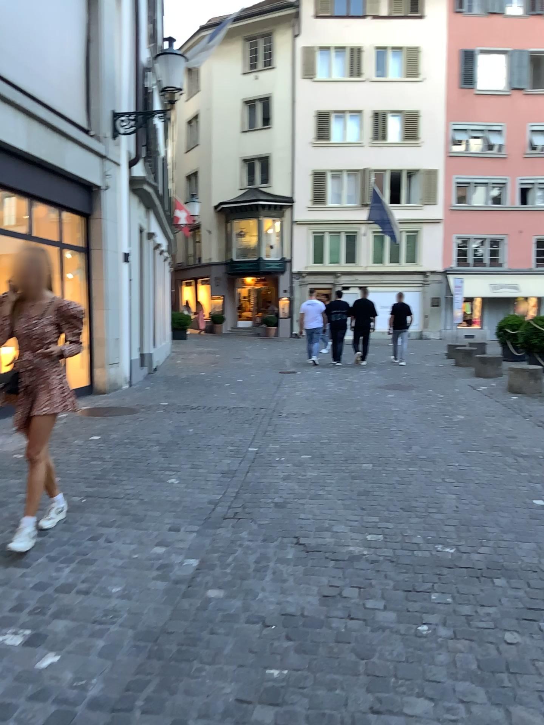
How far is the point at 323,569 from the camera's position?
121 inches

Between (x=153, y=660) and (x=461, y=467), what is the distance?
321 centimetres

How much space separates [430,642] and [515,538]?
130 centimetres

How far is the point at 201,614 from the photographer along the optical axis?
8.64ft

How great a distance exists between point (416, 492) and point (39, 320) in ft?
9.02

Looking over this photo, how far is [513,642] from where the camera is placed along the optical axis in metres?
2.36

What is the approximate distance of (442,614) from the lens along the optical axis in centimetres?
258

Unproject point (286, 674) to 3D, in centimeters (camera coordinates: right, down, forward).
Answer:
(6, 116, 219)

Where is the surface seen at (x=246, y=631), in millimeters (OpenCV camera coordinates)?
(-101, 1147, 2486)

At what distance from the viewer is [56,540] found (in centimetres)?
341

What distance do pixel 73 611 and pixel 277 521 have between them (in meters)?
1.44

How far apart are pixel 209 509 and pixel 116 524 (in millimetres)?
615

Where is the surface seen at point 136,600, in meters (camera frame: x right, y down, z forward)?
(-0.62, 1.13, 2.76)

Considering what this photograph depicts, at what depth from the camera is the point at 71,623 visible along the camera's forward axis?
2.56 meters

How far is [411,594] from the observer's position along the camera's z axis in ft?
9.06

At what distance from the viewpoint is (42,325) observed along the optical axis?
346 centimetres

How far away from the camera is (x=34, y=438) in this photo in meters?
3.43
